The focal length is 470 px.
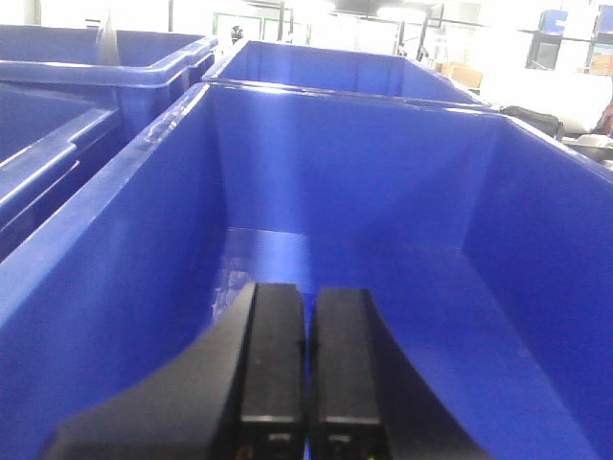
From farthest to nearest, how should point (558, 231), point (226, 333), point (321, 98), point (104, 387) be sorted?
point (321, 98), point (558, 231), point (104, 387), point (226, 333)

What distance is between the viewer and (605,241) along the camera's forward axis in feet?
1.103

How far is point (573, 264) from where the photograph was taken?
36.8 cm

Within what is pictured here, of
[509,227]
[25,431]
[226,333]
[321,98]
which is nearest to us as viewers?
[226,333]

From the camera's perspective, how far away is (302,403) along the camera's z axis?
0.262 ft

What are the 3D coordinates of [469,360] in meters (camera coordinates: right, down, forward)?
(0.144, 0.125, 0.392)

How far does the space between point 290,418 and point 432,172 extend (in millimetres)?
492

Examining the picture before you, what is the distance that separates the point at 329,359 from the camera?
87mm

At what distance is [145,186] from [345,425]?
237 mm

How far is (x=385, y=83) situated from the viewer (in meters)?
0.925

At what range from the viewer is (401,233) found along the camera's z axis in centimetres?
56.3

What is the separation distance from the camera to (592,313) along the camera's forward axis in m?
0.341

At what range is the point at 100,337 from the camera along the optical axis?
22.8 centimetres

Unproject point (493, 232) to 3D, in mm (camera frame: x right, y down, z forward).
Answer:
(207, 25, 496)

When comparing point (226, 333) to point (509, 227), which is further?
point (509, 227)

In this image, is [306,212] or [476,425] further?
[306,212]

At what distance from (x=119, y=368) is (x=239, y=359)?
0.670ft

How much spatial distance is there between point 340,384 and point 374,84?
0.901 m

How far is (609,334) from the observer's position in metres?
0.322

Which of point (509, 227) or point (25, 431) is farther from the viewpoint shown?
point (509, 227)

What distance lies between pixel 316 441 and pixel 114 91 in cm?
39.0

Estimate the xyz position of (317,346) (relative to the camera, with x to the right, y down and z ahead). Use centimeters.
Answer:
(0.4, 2.7, 9.2)

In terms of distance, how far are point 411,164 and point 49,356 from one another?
0.433 metres
